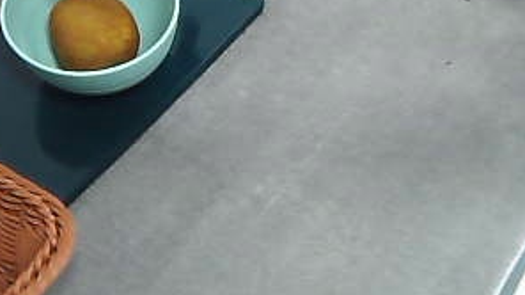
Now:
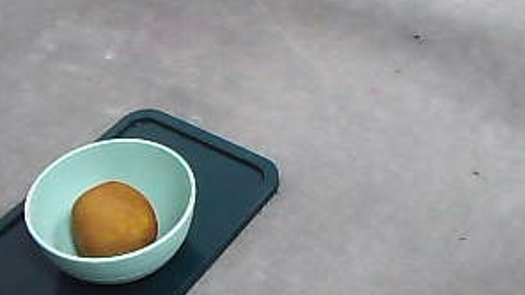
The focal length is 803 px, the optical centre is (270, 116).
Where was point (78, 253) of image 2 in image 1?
[59, 65]
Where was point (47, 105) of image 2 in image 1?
out of view
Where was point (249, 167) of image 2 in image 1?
out of view
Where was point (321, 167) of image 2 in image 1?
out of view
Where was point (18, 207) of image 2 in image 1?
out of view
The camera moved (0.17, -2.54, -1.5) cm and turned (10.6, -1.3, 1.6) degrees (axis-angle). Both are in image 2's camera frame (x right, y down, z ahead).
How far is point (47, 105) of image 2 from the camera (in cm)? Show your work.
Match in image 1: out of view, so can't triangulate
Depth by eye ≈ 75.0 cm
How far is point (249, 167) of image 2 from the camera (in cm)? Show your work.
Match in image 1: out of view, so can't triangulate
Depth by eye ≈ 67.4 cm
